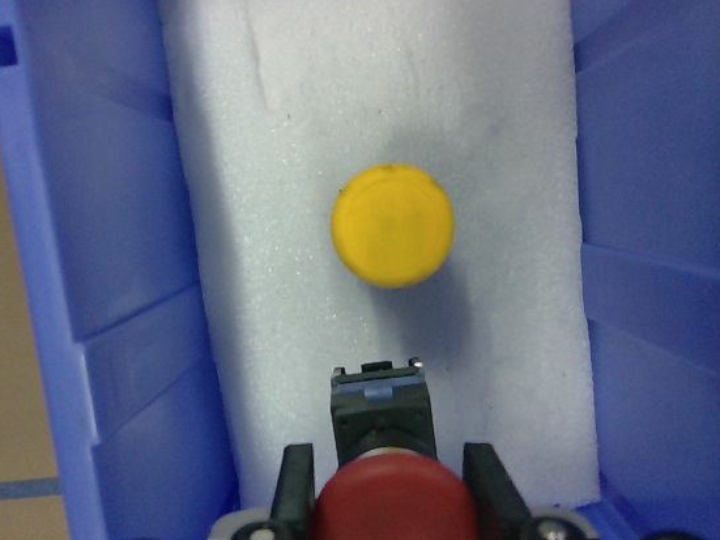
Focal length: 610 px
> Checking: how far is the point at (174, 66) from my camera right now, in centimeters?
Looks like 26.1 centimeters.
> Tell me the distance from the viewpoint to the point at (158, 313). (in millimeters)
Its depth is about 222 millimeters.
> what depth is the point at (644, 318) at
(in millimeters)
The camera is 212 millimeters from the point at (644, 318).
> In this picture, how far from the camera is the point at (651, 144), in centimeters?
That's 19.9 centimeters.
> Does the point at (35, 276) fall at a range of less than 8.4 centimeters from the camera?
No
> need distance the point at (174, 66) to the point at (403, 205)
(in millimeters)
Roughly 138 millimeters.
